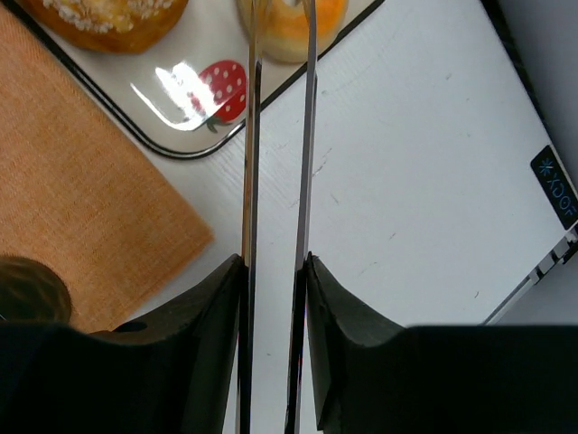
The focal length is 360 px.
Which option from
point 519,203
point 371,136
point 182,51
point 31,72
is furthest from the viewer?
point 519,203

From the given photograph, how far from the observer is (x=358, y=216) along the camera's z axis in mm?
345

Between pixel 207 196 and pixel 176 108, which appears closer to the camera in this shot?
pixel 176 108

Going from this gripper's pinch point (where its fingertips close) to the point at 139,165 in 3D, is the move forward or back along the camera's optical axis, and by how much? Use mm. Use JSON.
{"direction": "forward", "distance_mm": 111}

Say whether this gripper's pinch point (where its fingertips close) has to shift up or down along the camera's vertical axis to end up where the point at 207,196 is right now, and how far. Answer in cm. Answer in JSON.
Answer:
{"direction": "up", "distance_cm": 3.9}

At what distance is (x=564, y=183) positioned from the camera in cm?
41.1

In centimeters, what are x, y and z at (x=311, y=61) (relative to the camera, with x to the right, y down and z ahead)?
(1.7, -12.4, 27.1)

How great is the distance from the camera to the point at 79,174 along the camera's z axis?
25.6 centimetres

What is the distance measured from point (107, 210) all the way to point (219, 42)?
6.18 inches

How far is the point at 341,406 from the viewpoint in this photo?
66 millimetres

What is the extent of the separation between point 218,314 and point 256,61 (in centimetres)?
24.7

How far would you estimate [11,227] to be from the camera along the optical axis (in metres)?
0.26

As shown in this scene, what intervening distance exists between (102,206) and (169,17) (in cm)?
14.2

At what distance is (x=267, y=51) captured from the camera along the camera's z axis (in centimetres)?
27.6

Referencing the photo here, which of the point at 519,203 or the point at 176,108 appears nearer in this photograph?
the point at 176,108

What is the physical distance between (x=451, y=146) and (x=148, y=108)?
288 millimetres

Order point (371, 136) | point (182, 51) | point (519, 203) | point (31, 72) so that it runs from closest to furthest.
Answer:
point (31, 72)
point (182, 51)
point (371, 136)
point (519, 203)

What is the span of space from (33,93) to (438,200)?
36.0 cm

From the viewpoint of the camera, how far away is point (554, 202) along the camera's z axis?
0.41m

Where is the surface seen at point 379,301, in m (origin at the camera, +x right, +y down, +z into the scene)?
(0.095, 0.083, 0.372)

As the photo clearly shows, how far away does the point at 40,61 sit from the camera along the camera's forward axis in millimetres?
236

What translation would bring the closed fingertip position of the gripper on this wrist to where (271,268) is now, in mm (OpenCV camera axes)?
(-10, 26, 182)

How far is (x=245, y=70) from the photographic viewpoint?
11.30 inches

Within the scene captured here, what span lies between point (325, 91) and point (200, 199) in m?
0.14

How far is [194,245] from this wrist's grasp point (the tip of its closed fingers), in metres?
0.14

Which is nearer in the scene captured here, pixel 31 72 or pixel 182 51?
pixel 31 72

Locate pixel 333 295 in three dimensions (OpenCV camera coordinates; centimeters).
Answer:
(1.2, 2.0, 9.8)
